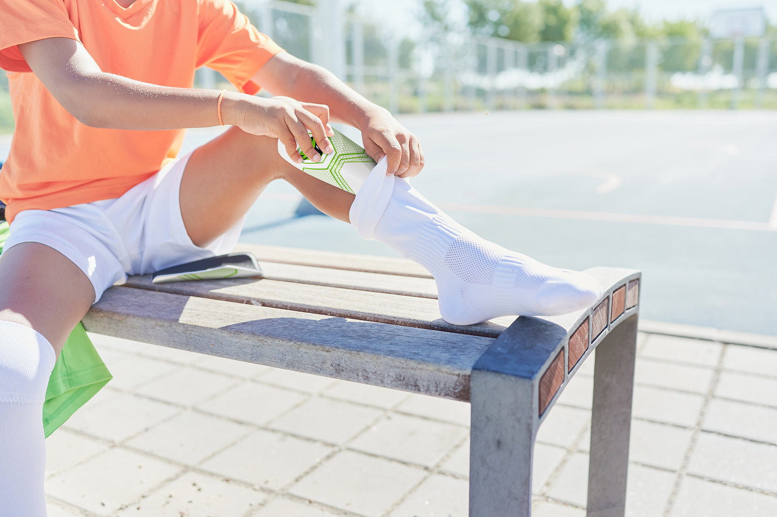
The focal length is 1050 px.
[request] I'd like to know the width of the bench leg at pixel (612,420).
[reply] The bench leg at pixel (612,420) measures 0.06 m across.
[request] how far away is the bench slat at pixel (294,342) from the white soccer sock at pixel (464,258)
[reply] From the white soccer sock at pixel (464,258) to the bench slat at pixel (294,342) it is 0.25 m.
[request] Could you estimate how far the bench slat at pixel (294,342) is from the camera?
[reply] The depth of the bench slat at pixel (294,342) is 1.34 m.
